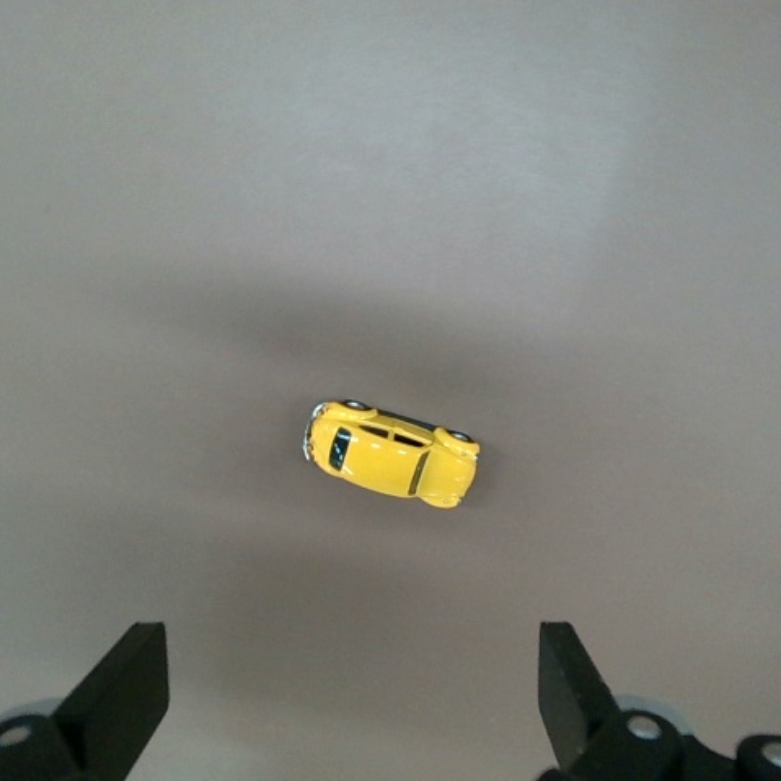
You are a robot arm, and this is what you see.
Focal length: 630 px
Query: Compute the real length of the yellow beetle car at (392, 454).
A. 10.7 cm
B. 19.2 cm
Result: A
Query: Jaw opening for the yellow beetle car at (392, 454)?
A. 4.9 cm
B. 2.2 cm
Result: A
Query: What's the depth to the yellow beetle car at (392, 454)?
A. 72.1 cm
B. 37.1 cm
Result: B
